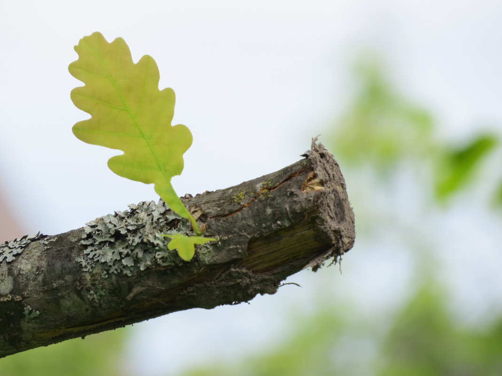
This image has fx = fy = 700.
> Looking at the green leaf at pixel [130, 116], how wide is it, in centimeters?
3.2 cm
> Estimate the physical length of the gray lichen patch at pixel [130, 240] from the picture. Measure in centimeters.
3.6 cm
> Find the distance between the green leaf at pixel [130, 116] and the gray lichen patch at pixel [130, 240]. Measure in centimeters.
3.8 cm
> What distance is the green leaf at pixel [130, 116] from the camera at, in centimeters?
21.8 cm
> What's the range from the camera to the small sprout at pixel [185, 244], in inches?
7.9 in
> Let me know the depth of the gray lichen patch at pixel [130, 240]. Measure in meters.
0.217 m
